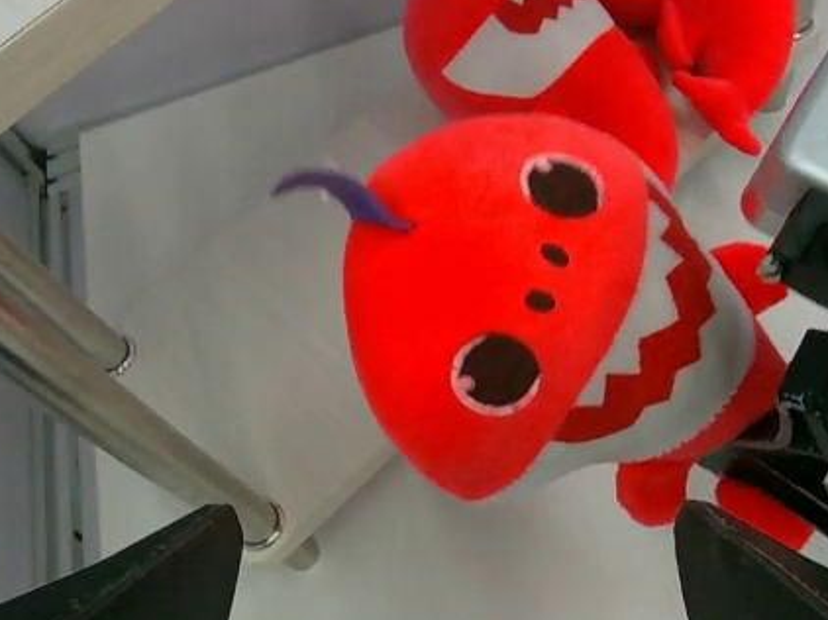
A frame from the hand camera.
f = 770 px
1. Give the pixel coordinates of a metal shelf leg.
(10, 328)
